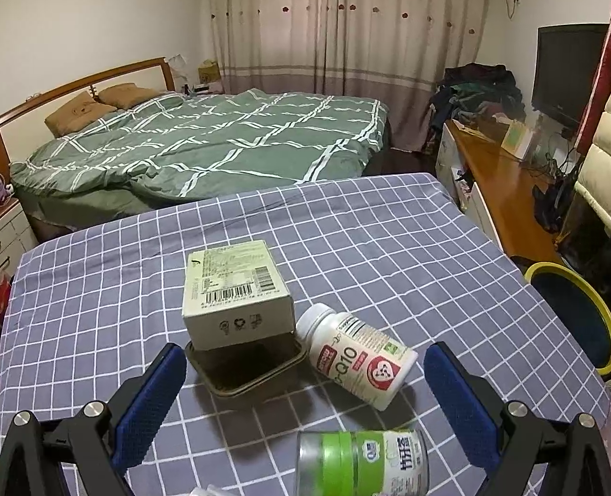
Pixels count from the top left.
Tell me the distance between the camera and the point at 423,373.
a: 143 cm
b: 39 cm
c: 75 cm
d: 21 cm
d: 21 cm
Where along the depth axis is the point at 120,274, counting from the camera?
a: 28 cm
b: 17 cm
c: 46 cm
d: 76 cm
a: 28 cm
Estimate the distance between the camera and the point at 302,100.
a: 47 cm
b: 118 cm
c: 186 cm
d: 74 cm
c: 186 cm
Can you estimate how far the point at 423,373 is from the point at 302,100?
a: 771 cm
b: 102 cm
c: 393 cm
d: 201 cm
d: 201 cm
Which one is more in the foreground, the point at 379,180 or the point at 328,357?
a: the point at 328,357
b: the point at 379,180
a: the point at 328,357
